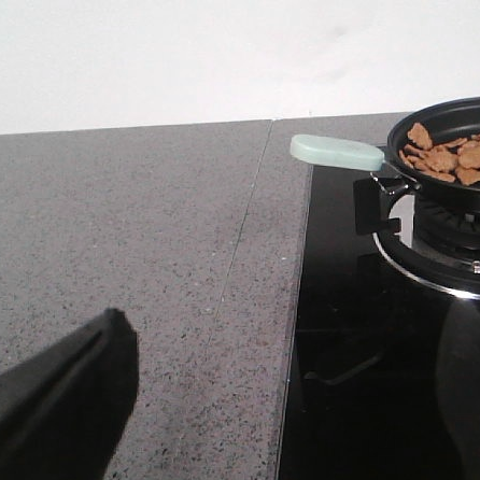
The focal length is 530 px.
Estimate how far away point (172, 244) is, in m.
0.470
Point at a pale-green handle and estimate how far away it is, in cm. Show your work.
Location: (313, 150)
Opposite edges: (291, 147), (384, 158)
Apparent size = √((384 - 291)² + (158 - 147)²) = 94 px
Physical size ≈ 6.3 cm
Depth = focal length · physical size / apparent size = 530 · 6.3 / 94 = 35.5 cm
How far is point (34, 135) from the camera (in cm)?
71.2
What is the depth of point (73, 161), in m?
0.633
